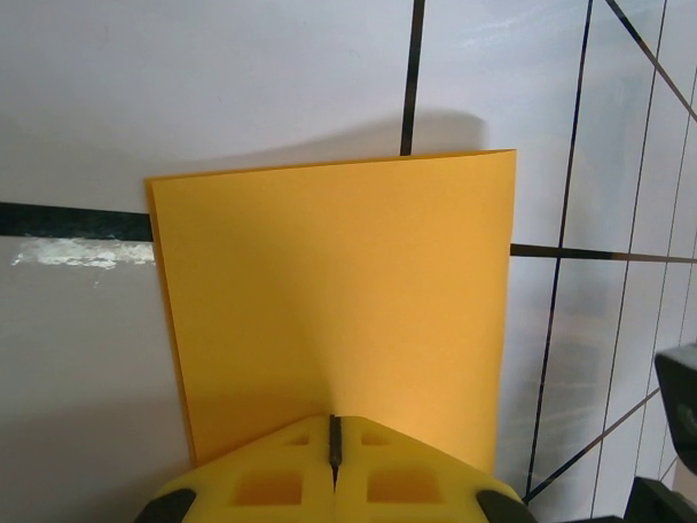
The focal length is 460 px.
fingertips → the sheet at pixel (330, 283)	0.032 meters
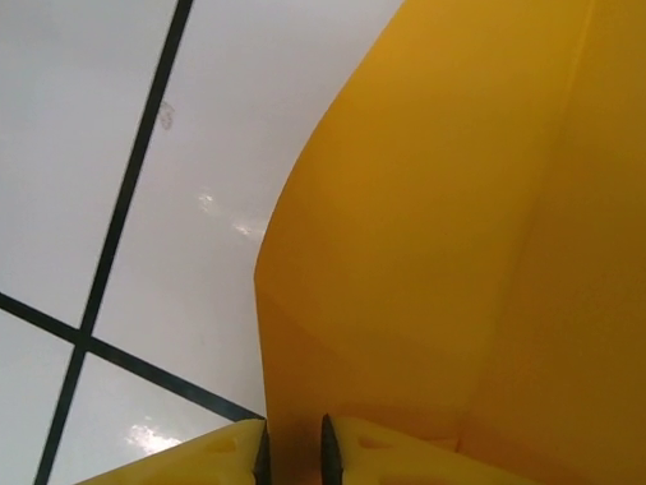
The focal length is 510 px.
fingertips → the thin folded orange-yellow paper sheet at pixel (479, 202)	0.055 meters
